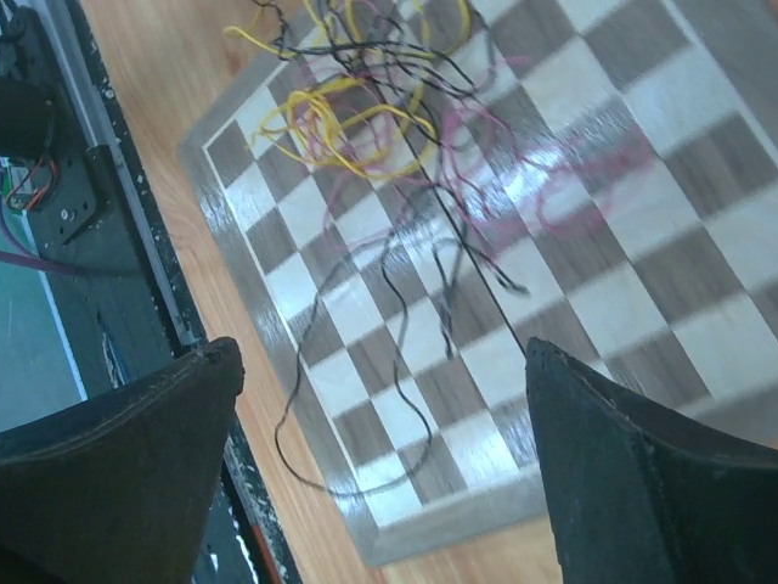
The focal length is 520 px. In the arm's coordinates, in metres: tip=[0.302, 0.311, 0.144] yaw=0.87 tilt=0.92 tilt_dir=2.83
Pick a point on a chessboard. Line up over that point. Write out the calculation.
Chessboard: at (692, 215)
Spot straight below the gripper: (490, 316)
Error right in the image ≈ 0.082 m
Error up in the image ≈ 0.043 m
Image right, in the arm's axes = (cos(yaw), sin(yaw)) = (cos(0.87), sin(0.87)) = (0.645, 0.764)
Image up, in the arm's axes = (-sin(yaw), cos(yaw)) = (-0.764, 0.645)
Move = error right · image right + error up · image up = 0.082 · (0.645, 0.764) + 0.043 · (-0.764, 0.645) = (0.020, 0.090) m
Goal = tip + move = (0.302, 0.311) + (0.020, 0.090) = (0.322, 0.401) m
Distance to move = √(0.020² + 0.090²) = 0.092 m
Lined up before moving (within 0.02 m)? 0.092 ≥ 0.02, so no
